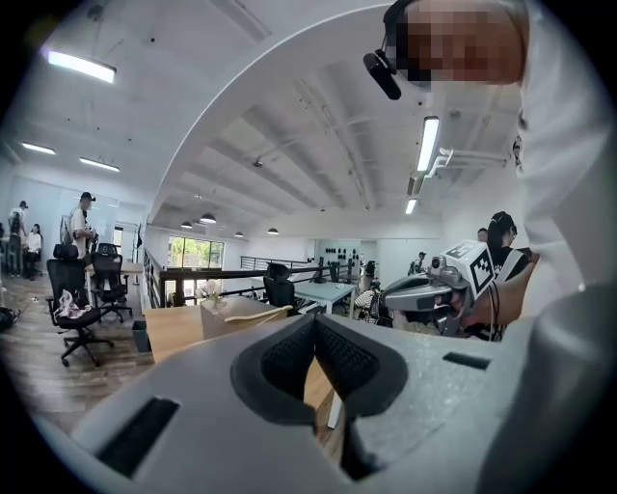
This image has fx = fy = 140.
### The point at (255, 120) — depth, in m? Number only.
2.07

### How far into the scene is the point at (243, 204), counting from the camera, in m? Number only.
5.97

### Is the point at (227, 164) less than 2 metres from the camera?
no

